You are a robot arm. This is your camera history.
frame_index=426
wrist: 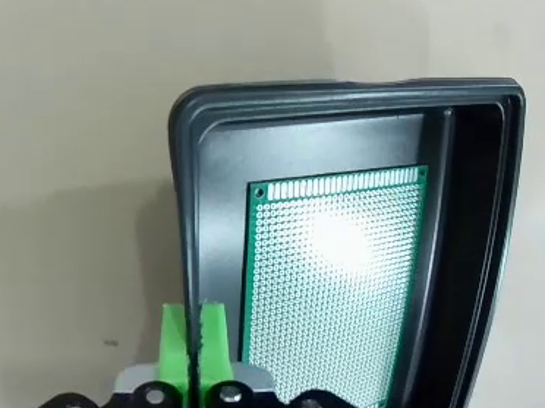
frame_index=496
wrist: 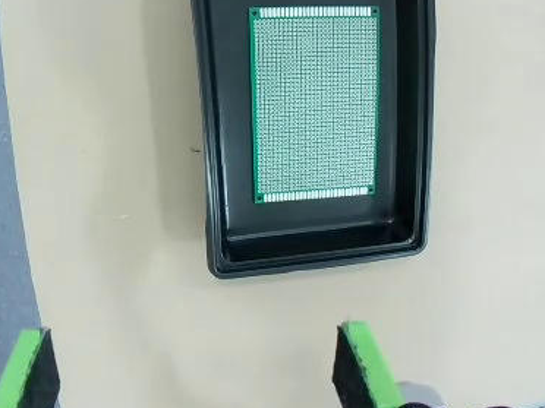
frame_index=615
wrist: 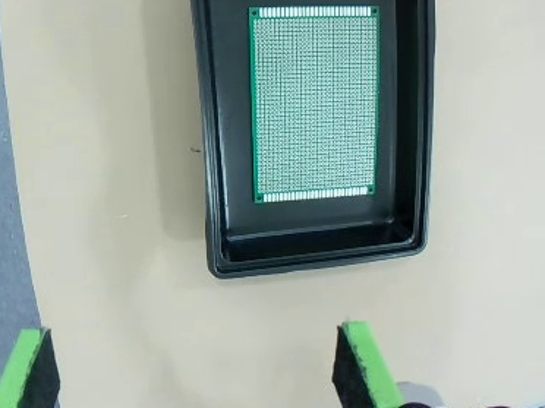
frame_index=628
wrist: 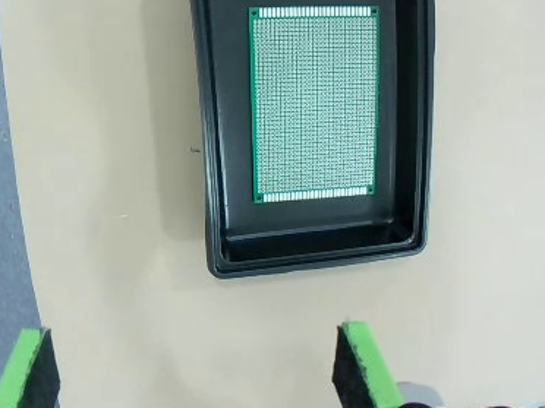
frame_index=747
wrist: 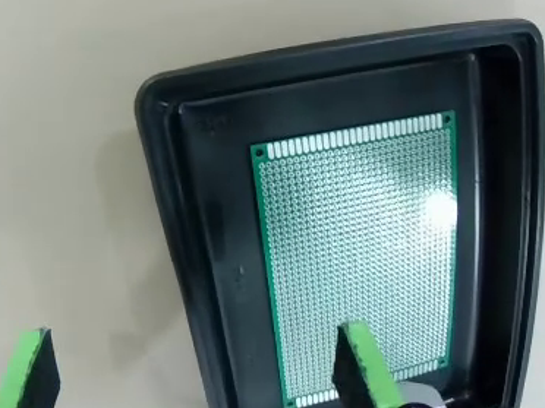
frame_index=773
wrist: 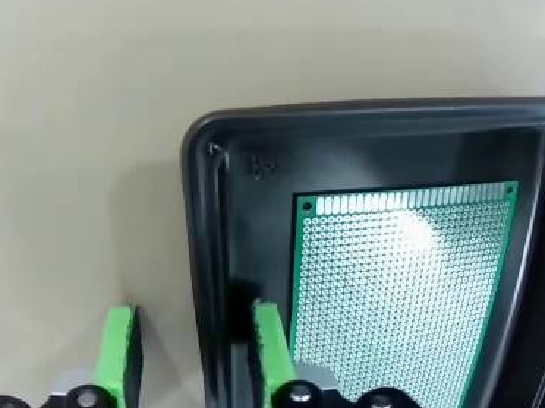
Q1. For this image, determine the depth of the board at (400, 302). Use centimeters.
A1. 17.9 centimetres

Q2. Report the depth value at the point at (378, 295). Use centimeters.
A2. 17.6 centimetres

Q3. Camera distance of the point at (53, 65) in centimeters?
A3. 12.6 centimetres

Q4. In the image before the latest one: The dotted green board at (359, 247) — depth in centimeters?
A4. 20.5 centimetres

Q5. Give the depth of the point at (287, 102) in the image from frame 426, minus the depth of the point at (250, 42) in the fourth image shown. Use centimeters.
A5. -17.3 centimetres

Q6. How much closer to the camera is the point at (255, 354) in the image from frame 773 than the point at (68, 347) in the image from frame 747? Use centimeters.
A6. 5.8 centimetres

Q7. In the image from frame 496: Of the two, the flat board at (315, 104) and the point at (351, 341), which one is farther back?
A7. The flat board at (315, 104)

